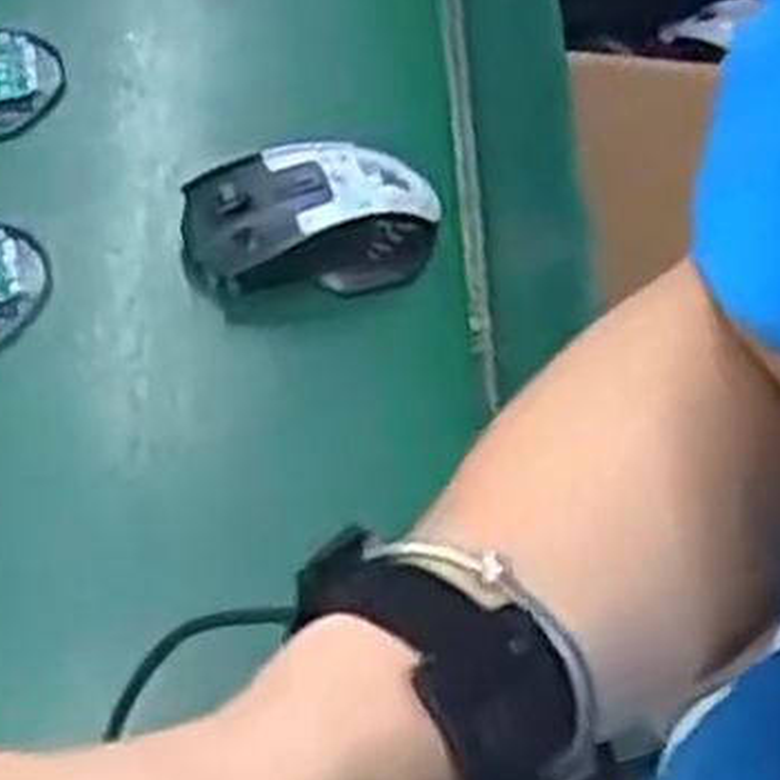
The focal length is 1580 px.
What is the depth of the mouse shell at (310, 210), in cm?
69.4
